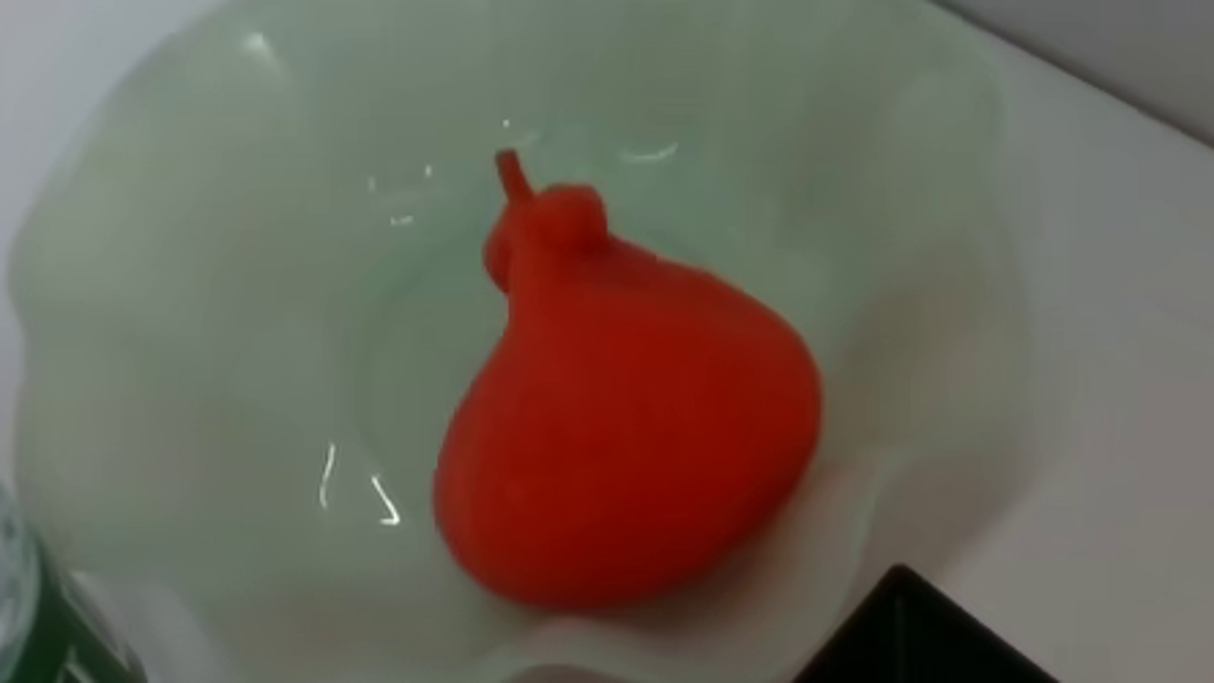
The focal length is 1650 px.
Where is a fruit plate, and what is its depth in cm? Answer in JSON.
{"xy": [258, 299], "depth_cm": 39.1}
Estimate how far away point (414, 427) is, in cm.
38.0
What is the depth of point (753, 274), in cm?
39.8
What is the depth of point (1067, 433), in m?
0.36
